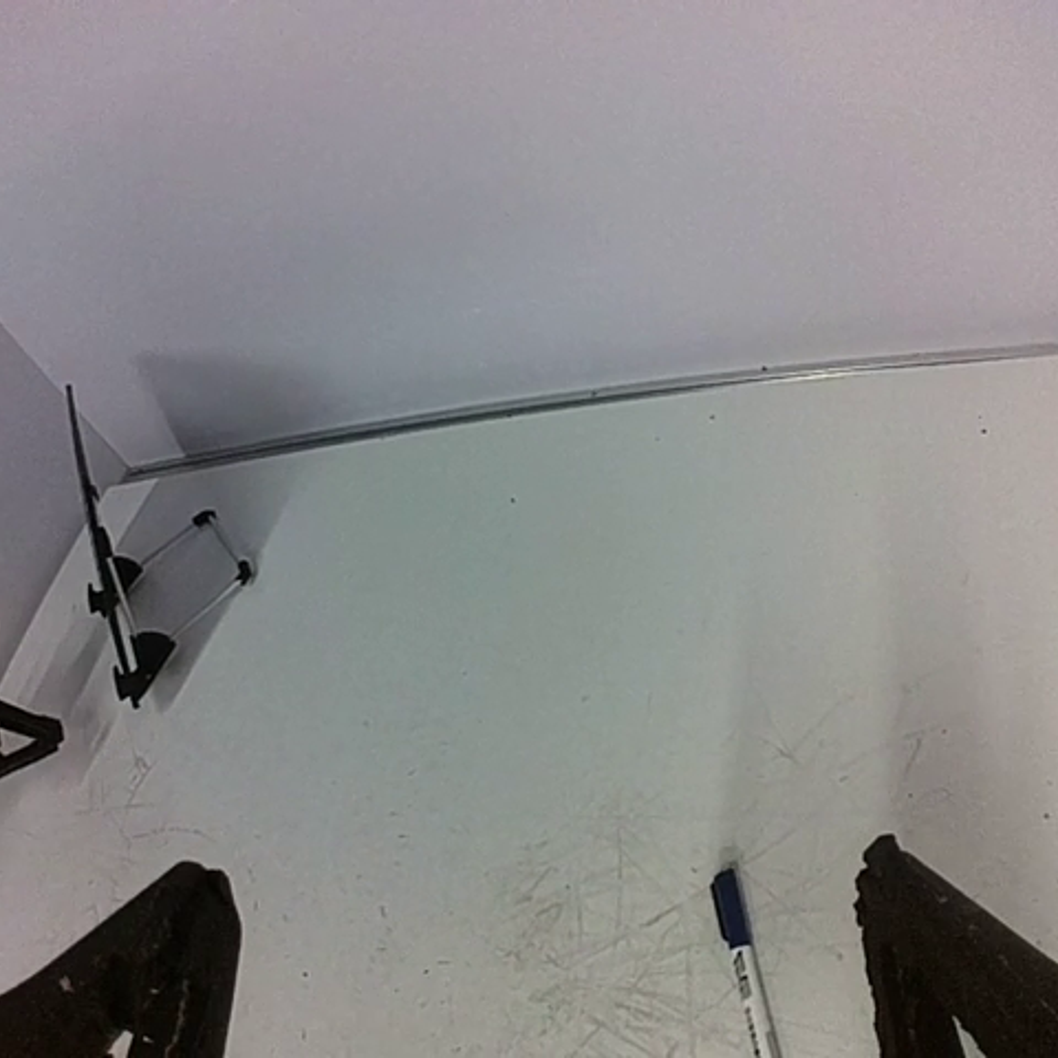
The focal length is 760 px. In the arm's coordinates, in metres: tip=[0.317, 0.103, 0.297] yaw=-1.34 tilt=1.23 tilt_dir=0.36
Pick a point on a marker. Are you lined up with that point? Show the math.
Marker: at (728, 904)
Spot straight below the gripper: (764, 1031)
Offset right in the image ≈ -0.011 m
Offset up in the image ≈ 0.069 m
Image right, in the arm's axes = (cos(yaw), sin(yaw)) = (cos(-1.34), sin(-1.34)) = (0.229, -0.973)
Image up, in the arm's axes = (-sin(yaw), cos(yaw)) = (0.973, 0.229)
Move = offset right * image right + offset up * image up = -0.011 * (0.229, -0.973) + 0.069 * (0.973, 0.229) = (0.065, 0.027) m
Target = tip + move = (0.317, 0.103) + (0.065, 0.027) = (0.382, 0.130) m
Length of the move = sqrt(0.065^2 + 0.027^2) = 0.070 m
Lined up (within 0.02 m)? 0.070 >= 0.02, so no
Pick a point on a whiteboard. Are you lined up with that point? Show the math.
Whiteboard: at (543, 666)
Spot straight below the gripper: (764, 1031)
Offset right in the image ≈ -0.111 m
Offset up in the image ≈ 0.241 m
Image right, in the arm's axes = (cos(yaw), sin(yaw)) = (cos(-1.34), sin(-1.34)) = (0.229, -0.973)
Image up, in the arm's axes = (-sin(yaw), cos(yaw)) = (0.973, 0.229)
Move = offset right * image right + offset up * image up = -0.111 * (0.229, -0.973) + 0.241 * (0.973, 0.229) = (0.209, 0.163) m
Target = tip + move = (0.317, 0.103) + (0.209, 0.163) = (0.526, 0.266) m
Length of the move = sqrt(0.209^2 + 0.163^2) = 0.265 m
Lined up (within 0.02 m)? 0.265 >= 0.02, so no
